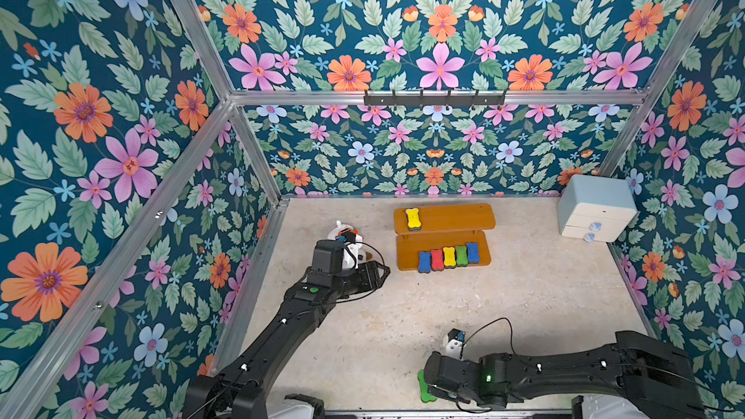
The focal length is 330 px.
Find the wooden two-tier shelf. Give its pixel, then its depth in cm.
(456, 237), 109.1 cm
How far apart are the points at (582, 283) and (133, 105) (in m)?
1.200
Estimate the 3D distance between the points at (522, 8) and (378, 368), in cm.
95.2
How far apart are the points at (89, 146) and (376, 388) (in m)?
0.757
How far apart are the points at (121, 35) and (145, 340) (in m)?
0.607
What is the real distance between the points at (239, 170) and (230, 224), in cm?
17.8
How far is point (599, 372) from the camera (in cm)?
46.2
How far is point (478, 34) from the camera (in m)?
0.835
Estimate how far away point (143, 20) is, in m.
0.686
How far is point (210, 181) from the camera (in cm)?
90.9
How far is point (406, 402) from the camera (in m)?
0.798
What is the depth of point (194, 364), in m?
0.840
